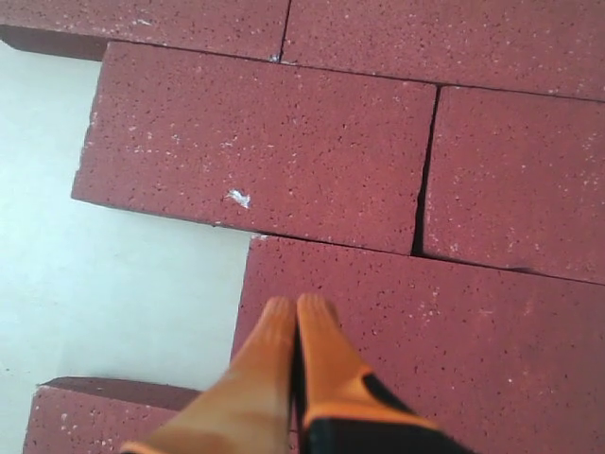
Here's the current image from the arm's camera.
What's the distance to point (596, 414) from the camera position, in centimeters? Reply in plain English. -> Relative to the camera, point (596, 414) sits at a depth of 28.3 cm.
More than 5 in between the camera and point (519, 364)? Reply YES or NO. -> YES
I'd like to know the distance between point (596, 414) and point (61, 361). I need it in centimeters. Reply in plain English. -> The real-world distance between point (596, 414) and point (61, 361) is approximately 36.9 cm.
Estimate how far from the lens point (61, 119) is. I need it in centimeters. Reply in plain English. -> From the viewpoint of this photo, point (61, 119) is 38.4 cm away.
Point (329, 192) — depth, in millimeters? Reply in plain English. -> Point (329, 192) is at a depth of 315 mm.
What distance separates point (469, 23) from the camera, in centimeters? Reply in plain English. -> Measured from the camera, point (469, 23) is 31.9 cm away.
